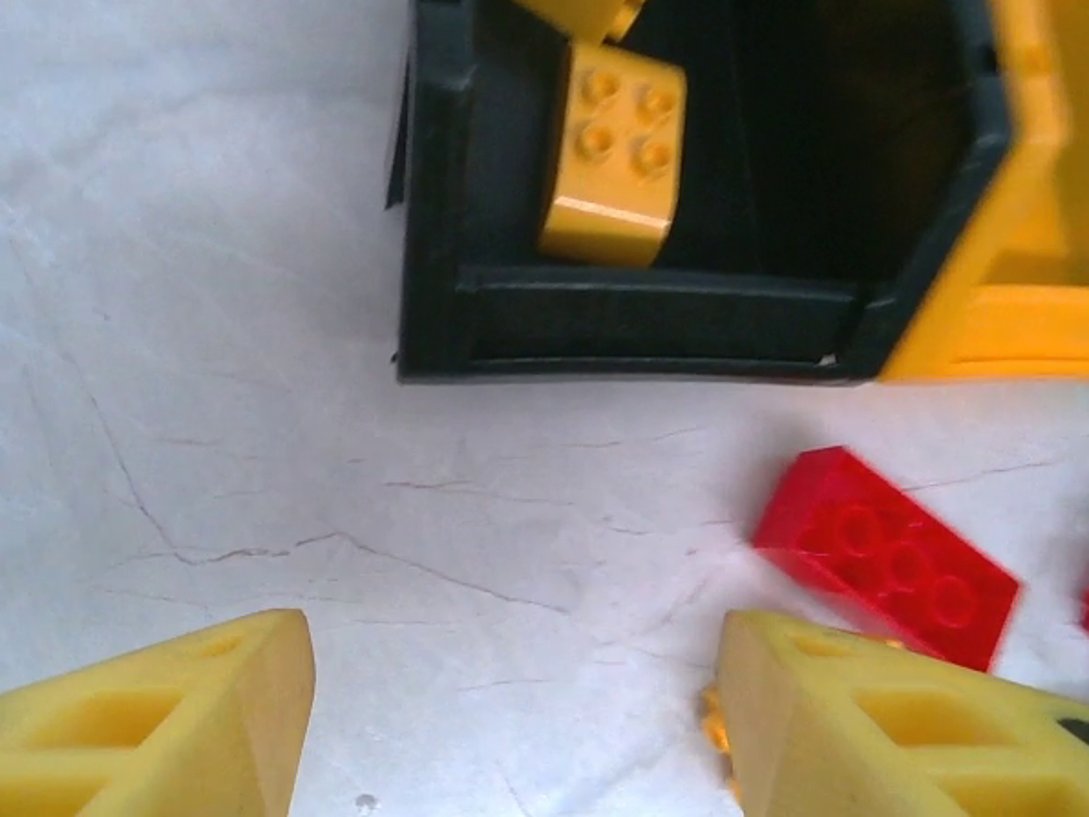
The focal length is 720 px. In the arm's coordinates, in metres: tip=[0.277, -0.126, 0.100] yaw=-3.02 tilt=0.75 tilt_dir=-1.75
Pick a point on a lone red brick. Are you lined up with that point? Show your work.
Lone red brick: pixel (887, 558)
Going straight down, the gripper lands at: (419, 613)
Error right in the picture ≈ 0.116 m
Error up in the picture ≈ 0.012 m
Picture right, in the arm's axes = (cos(yaw), sin(yaw)) = (cos(-3.02), sin(-3.02)) = (-0.993, -0.121)
Picture up, in the arm's axes = (-sin(yaw), cos(yaw)) = (0.121, -0.993)
Move = error right × picture right + error up × picture up = 0.116 × (-0.993, -0.121) + 0.012 × (0.121, -0.993) = (-0.114, -0.026) m
Target = tip + move = (0.277, -0.126) + (-0.114, -0.026) = (0.163, -0.152) m
Distance to move = √((-0.114)² + (-0.026)²) = 0.117 m
Lined up (within 0.02 m)? 0.117 ≥ 0.02, so no
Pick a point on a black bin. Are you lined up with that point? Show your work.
Black bin: pixel (649, 315)
Going straight down, the gripper lands at: (419, 613)
Error right in the picture ≈ 0.042 m
Error up in the picture ≈ 0.064 m
Picture right, in the arm's axes = (cos(yaw), sin(yaw)) = (cos(-3.02), sin(-3.02)) = (-0.993, -0.121)
Picture up, in the arm's axes = (-sin(yaw), cos(yaw)) = (0.121, -0.993)
Move = error right × picture right + error up × picture up = 0.042 × (-0.993, -0.121) + 0.064 × (0.121, -0.993) = (-0.034, -0.069) m
Target = tip + move = (0.277, -0.126) + (-0.034, -0.069) = (0.243, -0.195) m
Distance to move = √((-0.034)² + (-0.069)²) = 0.077 m
Lined up (within 0.02 m)? 0.077 ≥ 0.02, so no
